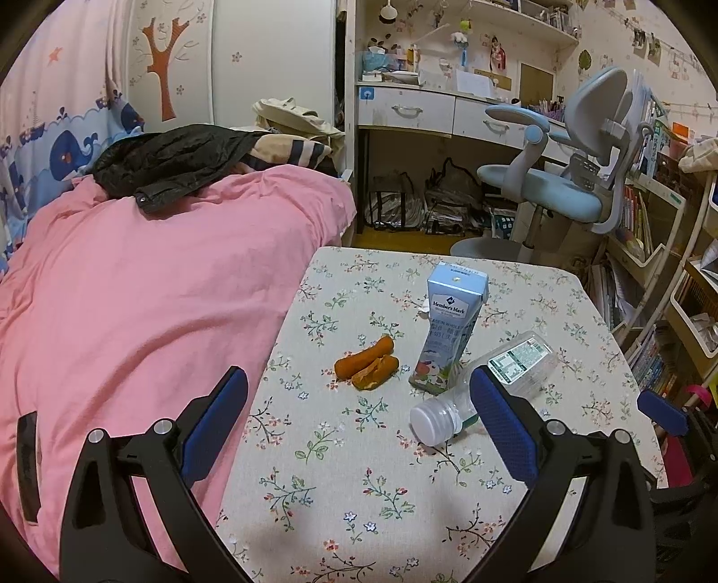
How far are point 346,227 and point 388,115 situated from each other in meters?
0.713

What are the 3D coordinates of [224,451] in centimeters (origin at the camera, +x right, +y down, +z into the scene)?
(-12.0, 14.4, 19.8)

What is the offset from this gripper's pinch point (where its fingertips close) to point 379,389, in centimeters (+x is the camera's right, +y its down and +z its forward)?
(2.3, 6.3, 13.6)

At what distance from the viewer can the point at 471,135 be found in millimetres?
1001

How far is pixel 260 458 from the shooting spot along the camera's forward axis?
7.80 inches

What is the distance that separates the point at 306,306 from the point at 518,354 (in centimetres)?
26.0

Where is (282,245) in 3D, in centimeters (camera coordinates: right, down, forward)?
(-12.1, -7.7, 43.6)

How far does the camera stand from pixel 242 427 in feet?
0.728

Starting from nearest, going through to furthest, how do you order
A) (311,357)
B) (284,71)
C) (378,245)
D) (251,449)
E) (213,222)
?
(251,449)
(311,357)
(213,222)
(284,71)
(378,245)

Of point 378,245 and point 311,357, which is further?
point 378,245

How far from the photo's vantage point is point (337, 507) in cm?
16.9

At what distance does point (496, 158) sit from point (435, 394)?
5.602 ft

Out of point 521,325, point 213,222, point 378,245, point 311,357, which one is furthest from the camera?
point 378,245

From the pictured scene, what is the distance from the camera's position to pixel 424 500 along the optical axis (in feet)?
0.571

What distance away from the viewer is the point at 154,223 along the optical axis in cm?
41.9

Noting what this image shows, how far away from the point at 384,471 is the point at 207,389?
175 mm

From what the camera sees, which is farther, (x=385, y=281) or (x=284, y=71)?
(x=284, y=71)

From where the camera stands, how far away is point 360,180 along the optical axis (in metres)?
1.311

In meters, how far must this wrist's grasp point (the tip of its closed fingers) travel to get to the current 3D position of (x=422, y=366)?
0.133

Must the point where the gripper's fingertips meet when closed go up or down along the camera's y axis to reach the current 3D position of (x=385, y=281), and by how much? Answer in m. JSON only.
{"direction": "up", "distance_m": 0.050}

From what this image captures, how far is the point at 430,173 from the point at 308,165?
1096 mm

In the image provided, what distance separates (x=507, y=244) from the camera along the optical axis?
102.8cm

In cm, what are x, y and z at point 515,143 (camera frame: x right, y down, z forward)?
(72.9, -68.3, 98.7)

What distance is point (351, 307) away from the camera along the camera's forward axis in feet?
1.184

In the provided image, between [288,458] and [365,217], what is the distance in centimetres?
140.9

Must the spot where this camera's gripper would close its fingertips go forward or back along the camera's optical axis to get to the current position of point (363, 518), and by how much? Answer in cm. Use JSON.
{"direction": "forward", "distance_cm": 3.2}
